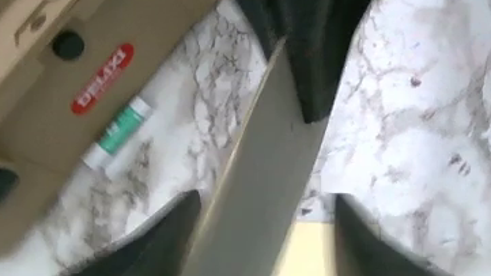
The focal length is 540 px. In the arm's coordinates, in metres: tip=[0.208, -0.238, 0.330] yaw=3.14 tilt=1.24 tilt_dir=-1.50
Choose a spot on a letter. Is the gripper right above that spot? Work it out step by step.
Letter: at (238, 253)
Spot straight below the gripper: (266, 205)
Error right in the image ≈ -0.004 m
Error up in the image ≈ -0.015 m
Image right, in the arm's axes = (cos(yaw), sin(yaw)) = (cos(3.14), sin(3.14)) = (-1.000, 0.002)
Image up, in the arm's axes = (-sin(yaw), cos(yaw)) = (-0.002, -1.000)
Move = error right × image right + error up × image up = -0.004 × (-1.000, 0.002) + (-0.015) × (-0.002, -1.000) = (0.004, 0.015) m
New position = tip + move = (0.208, -0.238) + (0.004, 0.015) = (0.212, -0.223) m
Distance to move = √(0.004² + 0.015²) = 0.016 m
Lined up (within 0.02 m)? 0.016 < 0.02, so yes
